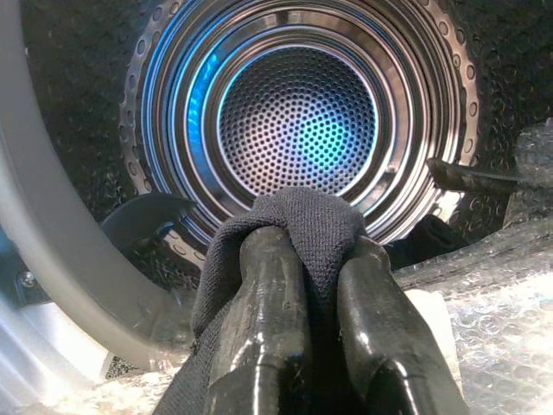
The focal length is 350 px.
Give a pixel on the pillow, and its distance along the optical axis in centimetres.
I can't tell, because I don't see any pillow.
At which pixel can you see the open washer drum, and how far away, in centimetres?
x=297, y=117, 74.9 centimetres
